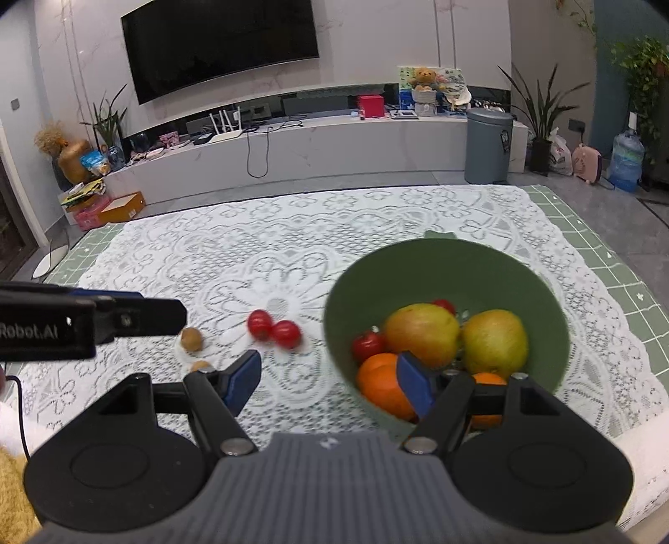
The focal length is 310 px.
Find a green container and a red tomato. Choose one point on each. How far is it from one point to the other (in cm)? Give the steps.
Green container: at (479, 278), depth: about 28.7 cm
Red tomato: at (259, 324), depth: about 31.9 cm
Offset across the image: about 22.7 cm
Depth offset = 31.9 - 28.7 = 3.2 cm
Straight-line distance = sqrt(offset across the image^2 + depth offset^2) = sqrt(22.7^2 + 3.2^2) = 22.9 cm
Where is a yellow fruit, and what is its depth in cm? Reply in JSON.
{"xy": [426, 331], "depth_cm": 24.4}
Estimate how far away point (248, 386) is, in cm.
11.0
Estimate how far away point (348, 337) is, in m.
0.268
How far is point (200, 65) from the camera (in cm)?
143.7
